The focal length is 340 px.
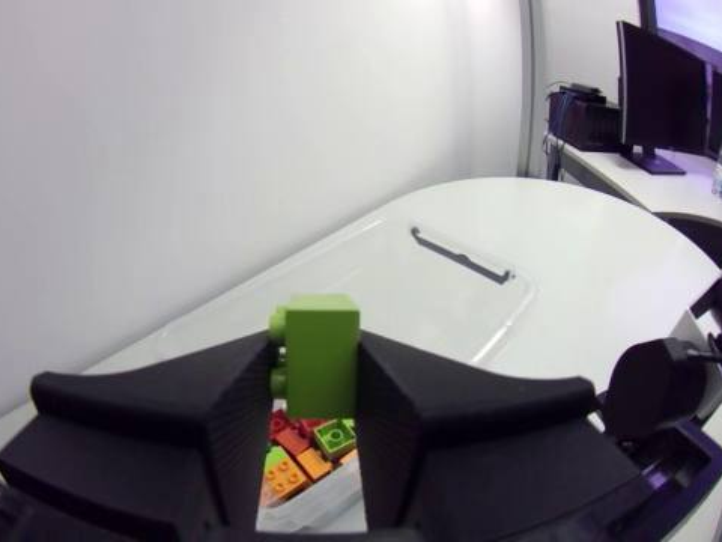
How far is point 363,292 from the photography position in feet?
1.225

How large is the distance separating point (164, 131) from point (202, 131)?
0.060m

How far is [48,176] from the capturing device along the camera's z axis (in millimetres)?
289

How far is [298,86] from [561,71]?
2.000 meters

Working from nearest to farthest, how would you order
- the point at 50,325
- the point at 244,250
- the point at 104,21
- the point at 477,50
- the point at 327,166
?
the point at 104,21 < the point at 50,325 < the point at 244,250 < the point at 327,166 < the point at 477,50

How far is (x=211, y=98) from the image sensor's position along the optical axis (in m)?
0.423

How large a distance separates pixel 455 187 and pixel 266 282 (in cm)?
69.6

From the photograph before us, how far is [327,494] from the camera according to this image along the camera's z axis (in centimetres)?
14.9

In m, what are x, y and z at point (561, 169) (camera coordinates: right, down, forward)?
(0.909, -0.422, 1.282)

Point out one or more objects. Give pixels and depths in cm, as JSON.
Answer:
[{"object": "lime brick", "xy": [319, 354], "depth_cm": 8.0}]

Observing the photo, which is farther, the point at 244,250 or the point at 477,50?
the point at 477,50

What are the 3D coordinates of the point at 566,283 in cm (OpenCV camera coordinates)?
(35.9, 2.8, 51.7)

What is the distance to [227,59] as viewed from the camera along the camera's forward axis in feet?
1.349

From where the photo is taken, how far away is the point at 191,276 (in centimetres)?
51.9

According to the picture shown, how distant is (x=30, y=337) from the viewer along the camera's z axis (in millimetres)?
326

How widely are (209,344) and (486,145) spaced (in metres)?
1.165

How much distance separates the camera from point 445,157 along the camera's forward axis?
3.116ft

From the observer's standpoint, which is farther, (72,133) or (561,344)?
(561,344)
